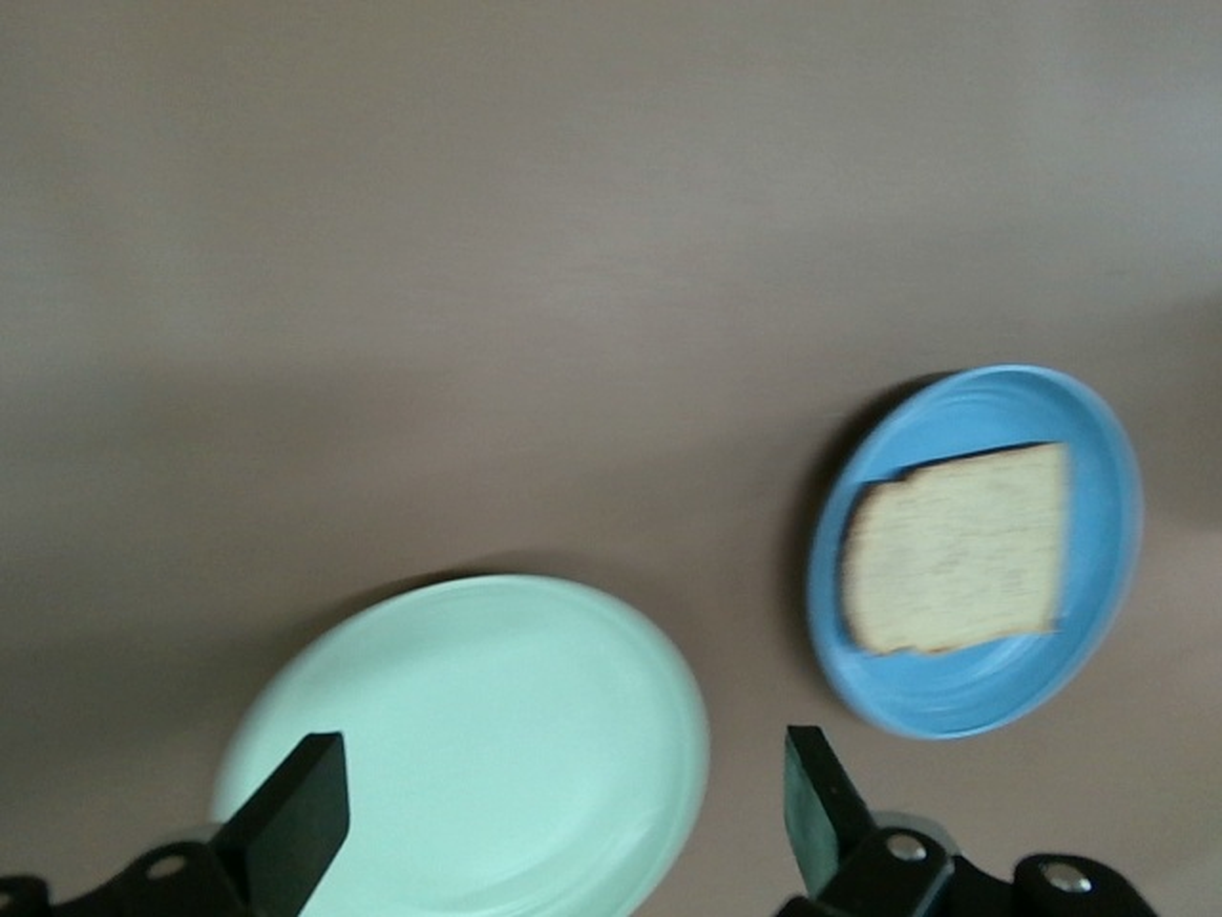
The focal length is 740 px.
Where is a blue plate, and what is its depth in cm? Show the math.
Location: (978, 688)
Opposite edges: (886, 726), (1063, 372)
Apparent span = sqrt((1063 - 886)**2 + (726 - 372)**2) = 396 px
Real span ~ 20.0 cm
Distance = focal length * real span / apparent span = 740 * 20.0 / 396 = 37.4 cm
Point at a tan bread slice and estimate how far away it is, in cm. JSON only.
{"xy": [957, 545], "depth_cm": 37.4}
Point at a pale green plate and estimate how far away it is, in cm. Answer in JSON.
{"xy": [520, 717], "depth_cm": 33.3}
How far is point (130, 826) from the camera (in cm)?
29.8
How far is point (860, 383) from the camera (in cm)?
36.1
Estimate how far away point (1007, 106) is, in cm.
35.7
